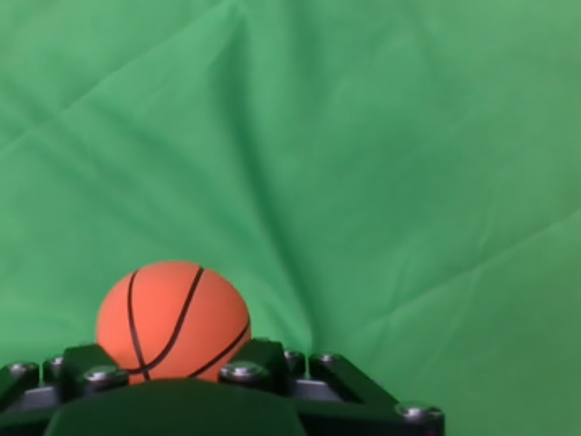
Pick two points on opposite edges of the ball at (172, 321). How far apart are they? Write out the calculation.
Physical size ≈ 3.4 cm
Edges: (96, 324), (249, 318)
Size in pixels = √((249 − 96)² + (324 − 318)²) = 153 px
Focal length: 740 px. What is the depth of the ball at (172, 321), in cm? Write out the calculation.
Distance from the camera = focal length × physical size / size in pixels = 740 × 3.4 / 153 = 16.4 cm
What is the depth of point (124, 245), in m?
0.382
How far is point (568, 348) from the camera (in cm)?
35.2
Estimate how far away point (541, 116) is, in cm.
34.7
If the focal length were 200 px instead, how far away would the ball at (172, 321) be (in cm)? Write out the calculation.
Distance from the camera = focal length × physical size / size in pixels = 200 × 3.4 / 153 = 4.4 cm
